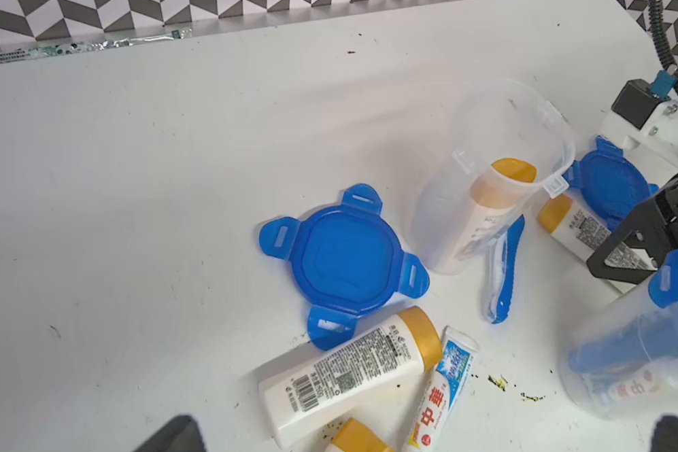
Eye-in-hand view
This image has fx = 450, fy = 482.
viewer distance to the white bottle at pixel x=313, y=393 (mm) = 278
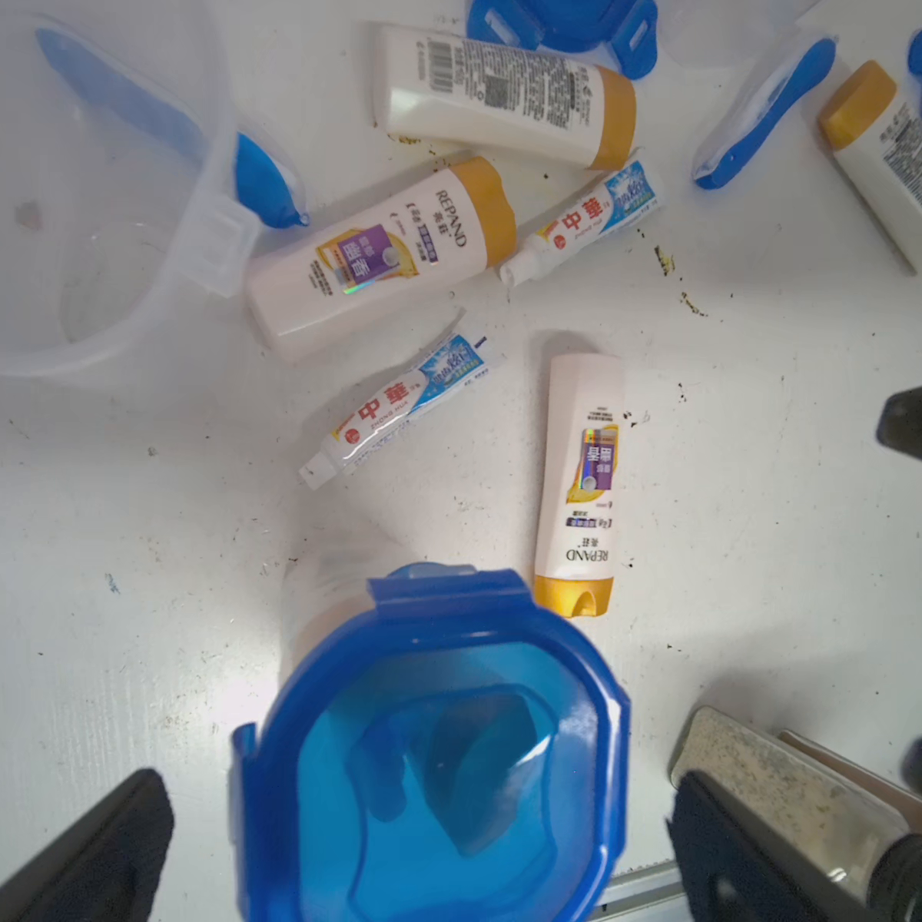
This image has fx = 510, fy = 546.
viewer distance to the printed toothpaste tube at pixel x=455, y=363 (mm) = 241
